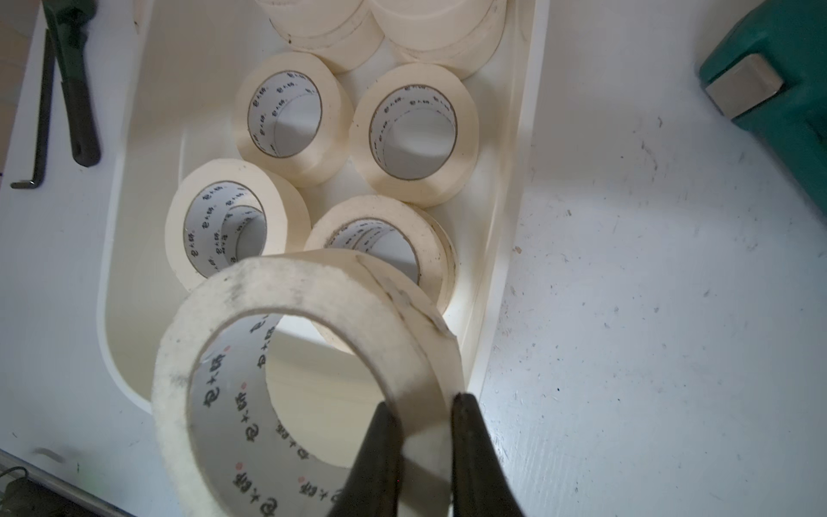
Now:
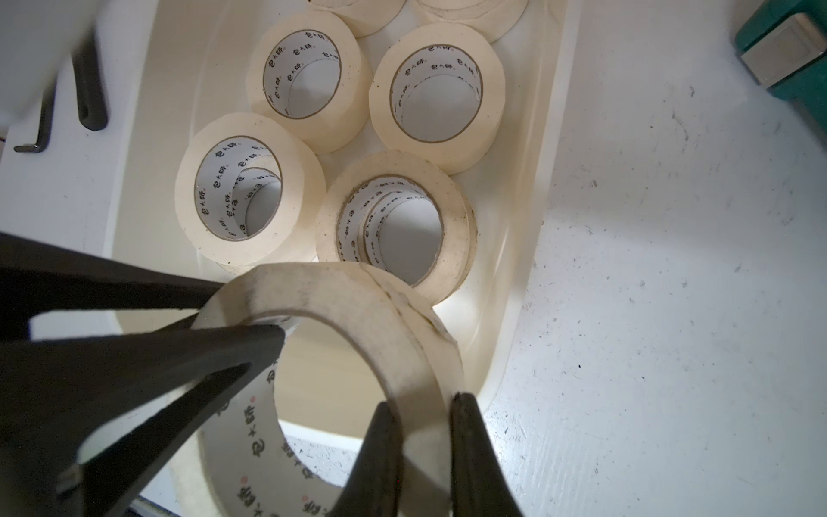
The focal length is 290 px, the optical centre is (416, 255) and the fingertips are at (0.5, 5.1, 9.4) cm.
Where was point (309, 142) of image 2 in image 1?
[293, 180]
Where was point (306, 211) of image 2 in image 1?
[290, 252]
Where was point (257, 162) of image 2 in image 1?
[244, 202]
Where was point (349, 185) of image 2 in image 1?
[330, 227]
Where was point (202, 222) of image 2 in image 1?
[191, 264]
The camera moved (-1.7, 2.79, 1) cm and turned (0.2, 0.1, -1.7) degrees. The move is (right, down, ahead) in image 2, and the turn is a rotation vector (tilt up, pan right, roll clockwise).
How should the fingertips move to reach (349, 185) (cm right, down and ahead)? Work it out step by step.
Same point in image 1: (330, 227)
Lens distortion: small
With the camera's turn undone = (330, 227) rotated by (-0.2, -0.1, 1.7) degrees = (330, 225)
Parallax in y = 225 - 185 = 40 px
Pixels from centre = 225 - 255 = -30 px
Depth = (focal length × move down - pixels from centre × move ahead) / parallax = (290 × 2.79 - (-30) × 1) / 40 = (809.1 - (-30)) / 40 = 839.1 / 40 = 21.0 cm
Right of the camera ≈ -4.8 cm
Down from the camera ≈ -4.7 cm
From the fingertips = (right, down, depth) - fingertips = (-4.8, -4.7, 21.0) - (0.5, 5.1, 9.4) = (-5.3, -9.8, 11.6) cm
Between the fingers? no
